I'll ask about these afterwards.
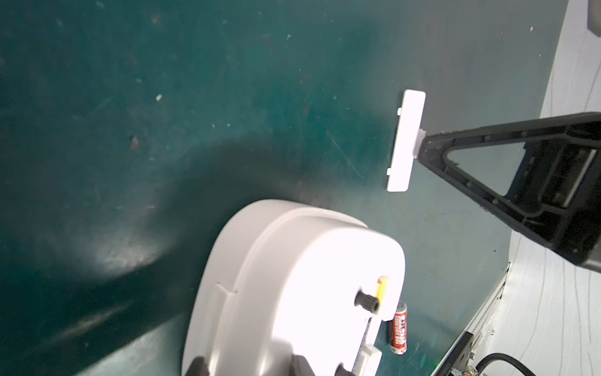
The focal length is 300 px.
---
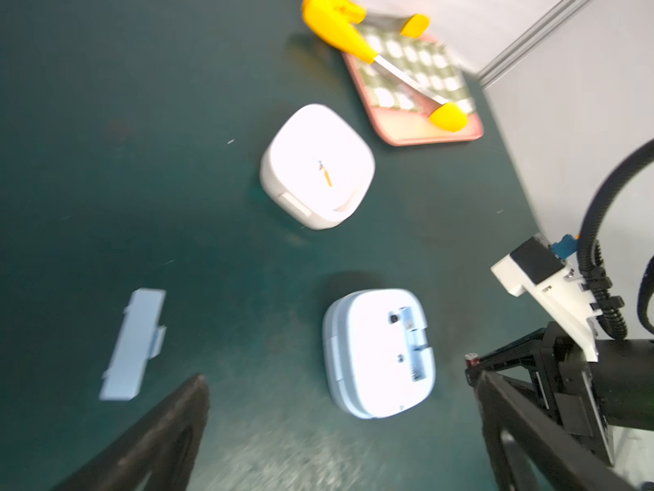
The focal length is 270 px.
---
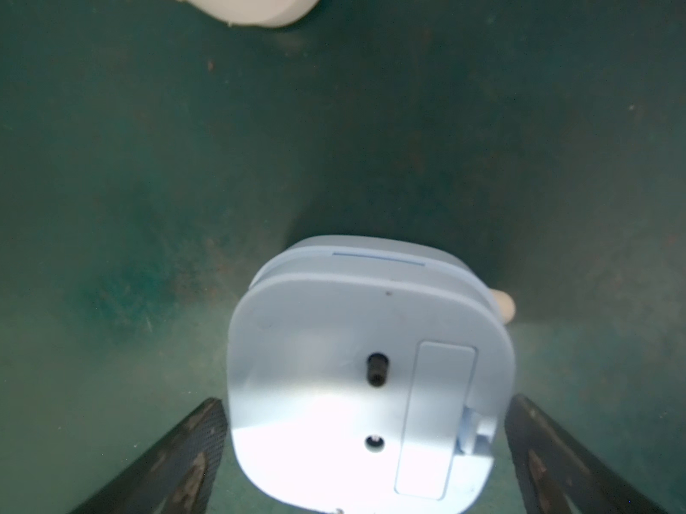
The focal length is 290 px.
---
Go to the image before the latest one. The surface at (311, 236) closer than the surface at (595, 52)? yes
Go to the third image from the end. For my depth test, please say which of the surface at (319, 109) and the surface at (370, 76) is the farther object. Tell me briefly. It's the surface at (370, 76).
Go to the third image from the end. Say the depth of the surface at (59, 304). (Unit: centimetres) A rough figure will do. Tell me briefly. Roughly 7 cm.
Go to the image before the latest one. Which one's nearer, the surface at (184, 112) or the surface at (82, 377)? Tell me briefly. The surface at (82, 377), it seems.
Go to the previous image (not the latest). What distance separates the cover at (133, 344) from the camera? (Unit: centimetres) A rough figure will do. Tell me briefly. That's 17 cm.
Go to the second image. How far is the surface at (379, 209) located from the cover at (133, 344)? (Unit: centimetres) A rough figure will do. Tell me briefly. Estimated: 25 cm.
